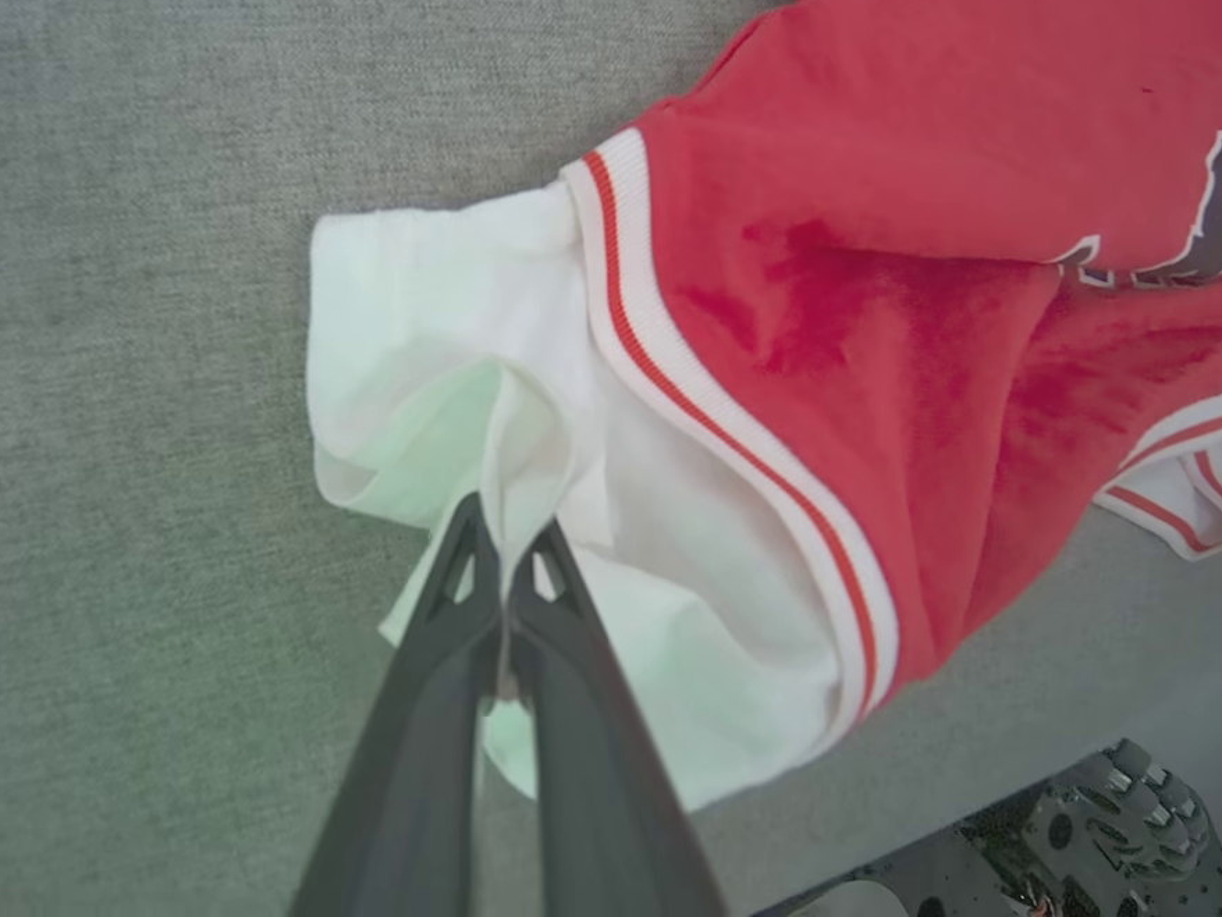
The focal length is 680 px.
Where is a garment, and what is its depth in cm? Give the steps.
Location: (986, 281)
Edge pixels: (733, 40), (1034, 575)
Span in the image = √((1034 - 733)² + (575 - 40)²) = 614 px
Actual span ≈ 14.7 cm
Distance = focal length × actual span / span in the image = 680 × 14.7 / 614 = 16.3 cm
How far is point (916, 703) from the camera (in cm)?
19.2
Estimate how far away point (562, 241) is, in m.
0.14
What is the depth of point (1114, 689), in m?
0.22
